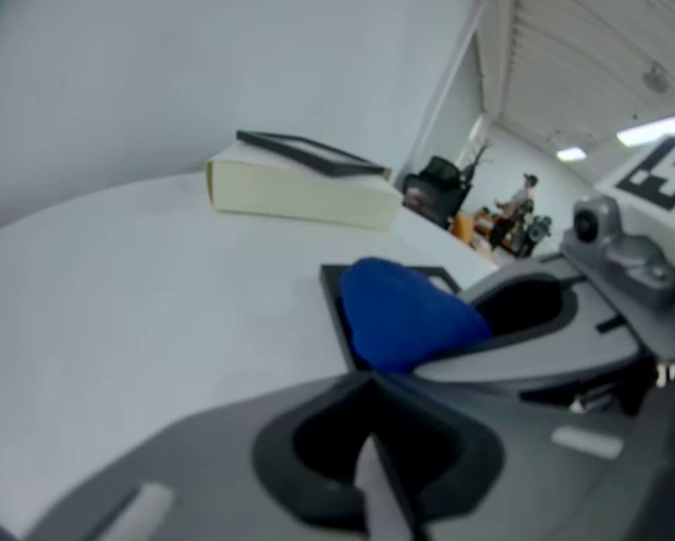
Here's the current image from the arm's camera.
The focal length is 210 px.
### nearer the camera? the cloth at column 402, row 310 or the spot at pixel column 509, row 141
cloth at column 402, row 310

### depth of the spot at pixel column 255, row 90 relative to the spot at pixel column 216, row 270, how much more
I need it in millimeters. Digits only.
218

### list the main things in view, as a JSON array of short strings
["white table", "cream box", "flat black-framed item", "blue soft item", "dark-edged flat item under the blue item", "gripper fingers", "black-and-white marker", "black chair", "person in the background", "ceiling lights"]

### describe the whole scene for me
A gripper is reaching over a white table, with a soft blue item by its fingers resting on a flat dark-edged object. Farther back on the table is a cream box with a flat black-framed item on top. Beyond the table is a room with a black chair, a person and lights on a white ceiling.

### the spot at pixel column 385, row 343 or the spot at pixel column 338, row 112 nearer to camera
spot at pixel column 385, row 343

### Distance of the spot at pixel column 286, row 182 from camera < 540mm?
yep

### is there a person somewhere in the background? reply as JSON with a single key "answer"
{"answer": "yes"}

